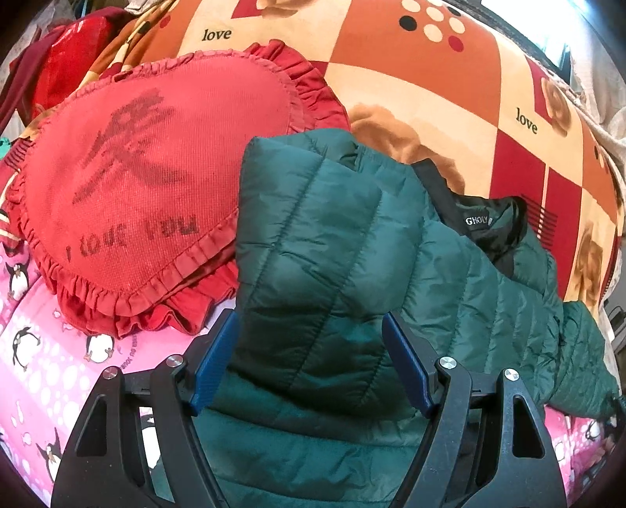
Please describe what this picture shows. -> The picture shows a dark green quilted garment and a red heart-shaped cushion lying on colourful patterned fabrics, with two dark gripper fingers with blue pads in the foreground.
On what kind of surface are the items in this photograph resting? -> The items are resting on patterned fabrics, including a pink one printed with penguins.
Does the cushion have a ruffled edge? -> Yes, it does.
Check: pixel (x=335, y=88) nearer than 100mm to camera? Format: JSON -> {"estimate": false}
How much depth separates the red heart cushion located at (x=149, y=176) from the checked blanket located at (x=391, y=67), in mm? Format: JSON -> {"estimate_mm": 75}
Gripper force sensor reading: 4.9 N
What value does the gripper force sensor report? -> 4.9 N
